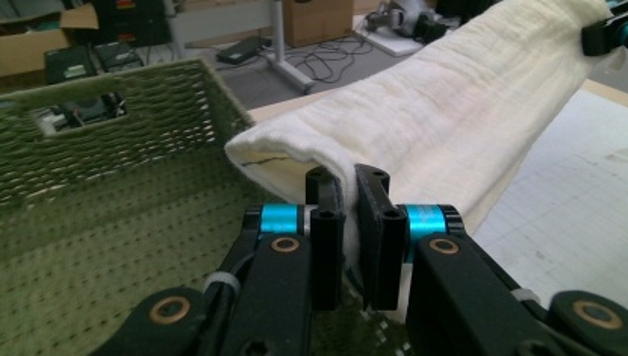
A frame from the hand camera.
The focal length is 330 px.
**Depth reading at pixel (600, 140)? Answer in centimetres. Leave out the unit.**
45.5

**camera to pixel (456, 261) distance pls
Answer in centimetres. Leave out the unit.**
6.5

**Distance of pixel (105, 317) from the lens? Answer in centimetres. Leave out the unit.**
25.9

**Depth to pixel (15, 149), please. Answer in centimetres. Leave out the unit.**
32.2

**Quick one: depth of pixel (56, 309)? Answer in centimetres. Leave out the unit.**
26.3

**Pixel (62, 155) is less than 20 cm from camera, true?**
no

